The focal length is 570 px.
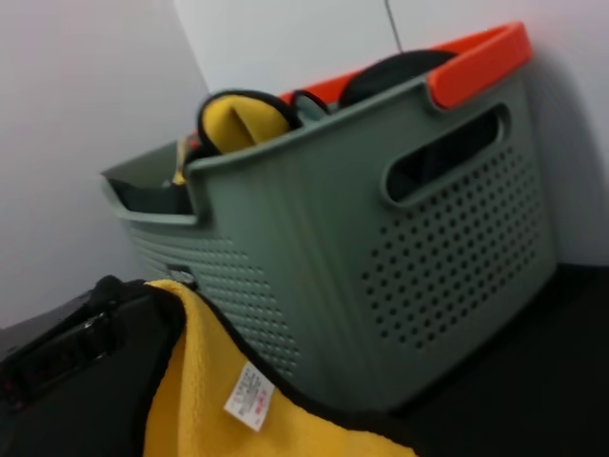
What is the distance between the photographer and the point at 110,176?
1.816 ft

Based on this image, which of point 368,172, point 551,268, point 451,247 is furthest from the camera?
point 551,268

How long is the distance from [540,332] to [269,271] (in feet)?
0.723

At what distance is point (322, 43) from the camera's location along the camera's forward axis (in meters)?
0.608

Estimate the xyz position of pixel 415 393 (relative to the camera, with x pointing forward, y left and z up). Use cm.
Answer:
(41.2, -7.4, -11.7)

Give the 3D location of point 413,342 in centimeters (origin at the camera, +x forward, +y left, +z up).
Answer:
(40.1, -7.1, -7.8)

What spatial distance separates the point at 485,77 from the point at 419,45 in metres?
0.155

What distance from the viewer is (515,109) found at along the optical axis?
42.9 centimetres

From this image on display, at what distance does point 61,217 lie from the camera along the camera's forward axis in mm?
719

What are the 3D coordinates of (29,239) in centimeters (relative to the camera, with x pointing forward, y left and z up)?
(70.1, 33.8, -1.2)

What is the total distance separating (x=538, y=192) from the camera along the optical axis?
47.2 centimetres

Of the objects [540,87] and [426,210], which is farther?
[540,87]

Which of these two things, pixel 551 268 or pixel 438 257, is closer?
pixel 438 257

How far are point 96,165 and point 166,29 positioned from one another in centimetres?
20.5

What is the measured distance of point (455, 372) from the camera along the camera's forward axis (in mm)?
431

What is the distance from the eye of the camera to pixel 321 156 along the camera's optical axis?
0.326 meters

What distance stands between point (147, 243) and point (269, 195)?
0.228m

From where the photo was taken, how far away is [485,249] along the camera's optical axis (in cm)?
43.2

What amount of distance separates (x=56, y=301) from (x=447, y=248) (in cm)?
52.8

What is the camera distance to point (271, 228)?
0.335 metres

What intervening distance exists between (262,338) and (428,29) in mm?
305

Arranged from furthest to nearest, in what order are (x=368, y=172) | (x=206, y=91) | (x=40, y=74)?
1. (x=206, y=91)
2. (x=40, y=74)
3. (x=368, y=172)

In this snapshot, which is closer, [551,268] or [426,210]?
[426,210]
